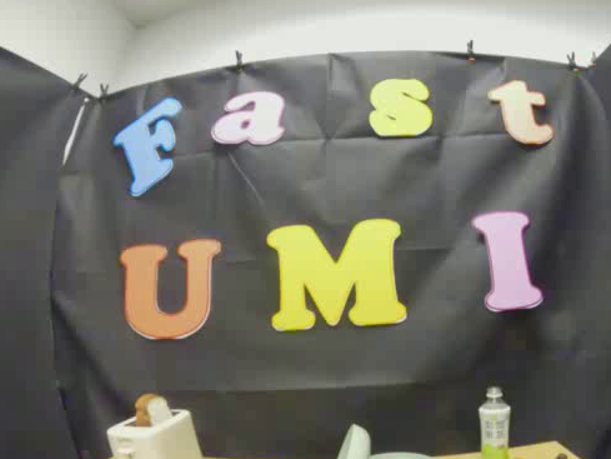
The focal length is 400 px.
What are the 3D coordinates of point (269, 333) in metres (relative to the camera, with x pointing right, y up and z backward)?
(-0.099, -0.297, -1.000)

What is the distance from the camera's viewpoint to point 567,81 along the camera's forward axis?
1.133 metres

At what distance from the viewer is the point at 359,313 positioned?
990mm

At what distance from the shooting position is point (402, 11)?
1350 mm

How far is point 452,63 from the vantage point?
1.226 metres

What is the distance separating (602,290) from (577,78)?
909 millimetres

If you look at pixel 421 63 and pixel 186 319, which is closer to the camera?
pixel 186 319

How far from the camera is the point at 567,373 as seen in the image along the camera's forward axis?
832 mm

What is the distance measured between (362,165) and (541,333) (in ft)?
2.371

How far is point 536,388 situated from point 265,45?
1568 millimetres

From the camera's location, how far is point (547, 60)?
1185 mm

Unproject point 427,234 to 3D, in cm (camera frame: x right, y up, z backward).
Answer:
(32.1, -1.1, -103.6)

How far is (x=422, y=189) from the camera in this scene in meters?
1.083

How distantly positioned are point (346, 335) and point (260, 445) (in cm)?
41.0

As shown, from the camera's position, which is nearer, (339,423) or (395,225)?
(339,423)

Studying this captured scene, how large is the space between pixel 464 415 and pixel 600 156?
3.299 ft

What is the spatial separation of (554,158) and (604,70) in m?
0.500

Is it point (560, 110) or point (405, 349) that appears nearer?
point (405, 349)

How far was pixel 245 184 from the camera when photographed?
1.142m

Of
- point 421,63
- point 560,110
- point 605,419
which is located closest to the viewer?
point 605,419

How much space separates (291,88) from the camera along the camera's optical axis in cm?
124.7

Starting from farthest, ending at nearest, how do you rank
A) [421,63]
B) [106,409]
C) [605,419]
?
[421,63], [106,409], [605,419]

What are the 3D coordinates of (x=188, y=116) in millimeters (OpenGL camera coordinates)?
(-405, 439, -1255)
